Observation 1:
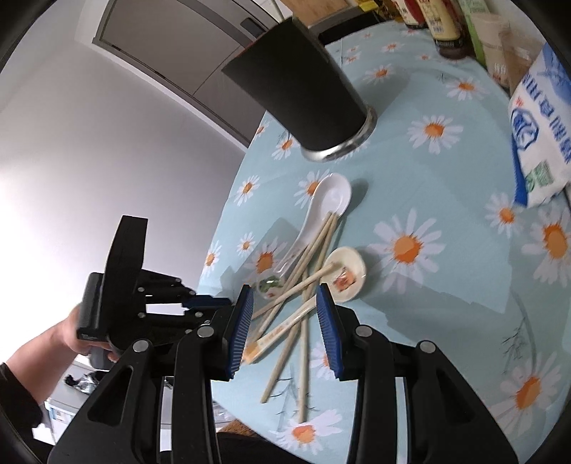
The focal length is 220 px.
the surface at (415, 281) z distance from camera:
13.5 centimetres
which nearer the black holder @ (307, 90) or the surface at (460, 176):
The surface at (460, 176)
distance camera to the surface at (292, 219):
25.3 centimetres
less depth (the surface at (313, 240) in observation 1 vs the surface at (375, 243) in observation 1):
The surface at (375, 243) in observation 1
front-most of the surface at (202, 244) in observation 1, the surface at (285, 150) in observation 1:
The surface at (285, 150) in observation 1
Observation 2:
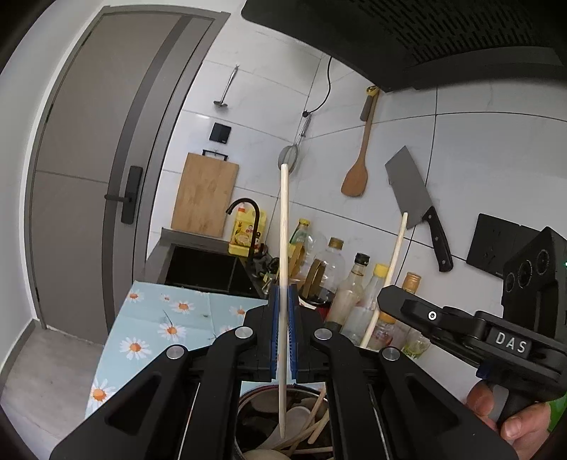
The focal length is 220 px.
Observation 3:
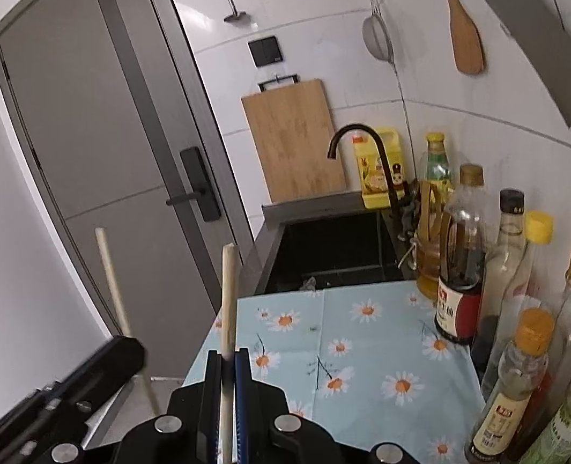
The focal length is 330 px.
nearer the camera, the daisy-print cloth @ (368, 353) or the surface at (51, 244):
The daisy-print cloth @ (368, 353)
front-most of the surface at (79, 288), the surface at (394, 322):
The surface at (394, 322)
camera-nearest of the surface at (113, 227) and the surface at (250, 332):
The surface at (250, 332)
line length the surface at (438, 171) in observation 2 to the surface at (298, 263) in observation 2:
42.7 centimetres
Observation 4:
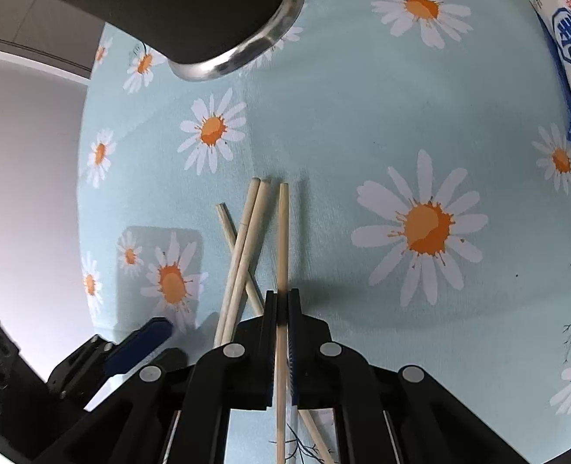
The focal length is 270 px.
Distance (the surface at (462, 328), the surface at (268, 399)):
9.6 centimetres
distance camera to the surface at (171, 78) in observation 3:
99.3 centimetres
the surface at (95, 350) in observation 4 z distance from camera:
14.2 centimetres
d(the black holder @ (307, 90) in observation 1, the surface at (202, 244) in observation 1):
144.8 centimetres
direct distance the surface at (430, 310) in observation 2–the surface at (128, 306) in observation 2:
53.8 centimetres
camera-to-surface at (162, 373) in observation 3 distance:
164.0 centimetres
